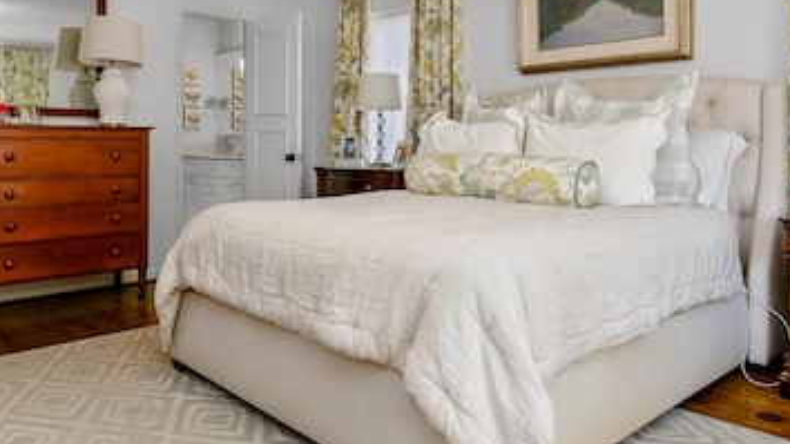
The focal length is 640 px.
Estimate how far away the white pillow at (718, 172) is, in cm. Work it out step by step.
Edge pixels: (718, 129), (718, 209)
Physical size ≈ 35.4 cm
Size in the image = 209 − 129 = 80 px
Distance = focal length × physical size / size in the image = 640 × 35.4 / 80 = 283.2 cm
